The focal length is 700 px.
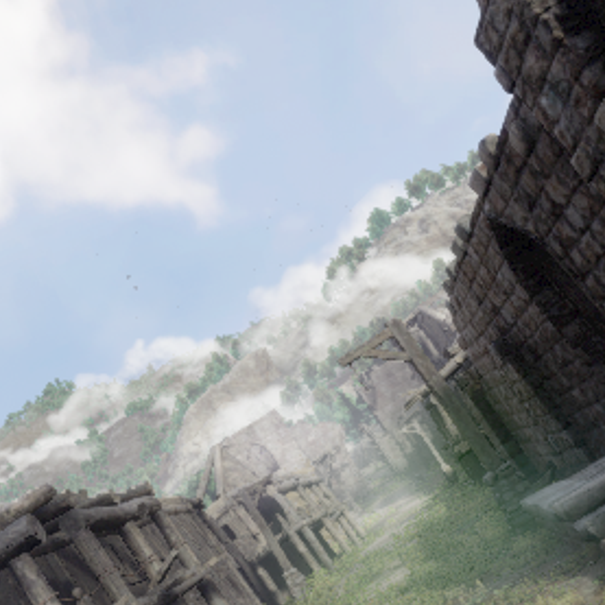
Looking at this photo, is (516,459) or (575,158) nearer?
(575,158)

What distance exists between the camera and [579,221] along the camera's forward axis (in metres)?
10.3

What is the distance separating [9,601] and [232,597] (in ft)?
40.8

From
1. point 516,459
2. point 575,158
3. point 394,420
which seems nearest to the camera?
point 575,158

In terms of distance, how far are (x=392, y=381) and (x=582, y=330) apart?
6735 centimetres

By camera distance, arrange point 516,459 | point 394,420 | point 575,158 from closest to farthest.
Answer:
point 575,158 < point 516,459 < point 394,420

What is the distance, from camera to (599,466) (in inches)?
465

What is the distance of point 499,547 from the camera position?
13028mm

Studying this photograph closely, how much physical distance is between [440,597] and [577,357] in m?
4.94

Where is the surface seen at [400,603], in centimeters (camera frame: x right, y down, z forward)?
(160, 518, 1175)

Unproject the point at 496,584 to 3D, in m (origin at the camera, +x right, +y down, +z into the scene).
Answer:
(2.92, 4.44, 10.99)

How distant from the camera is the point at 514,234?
12.9m

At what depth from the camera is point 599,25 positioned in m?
7.75

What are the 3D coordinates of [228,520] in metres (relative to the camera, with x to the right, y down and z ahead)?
(-3.83, 11.00, 33.53)

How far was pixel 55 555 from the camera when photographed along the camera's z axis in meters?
15.7

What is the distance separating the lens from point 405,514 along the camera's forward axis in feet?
142

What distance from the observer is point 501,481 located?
13.8 meters

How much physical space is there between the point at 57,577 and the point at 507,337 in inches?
454

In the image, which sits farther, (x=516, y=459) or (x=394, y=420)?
(x=394, y=420)

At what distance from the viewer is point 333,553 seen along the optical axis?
43487mm

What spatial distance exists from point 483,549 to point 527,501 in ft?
6.63

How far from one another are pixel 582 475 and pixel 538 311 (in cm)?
309
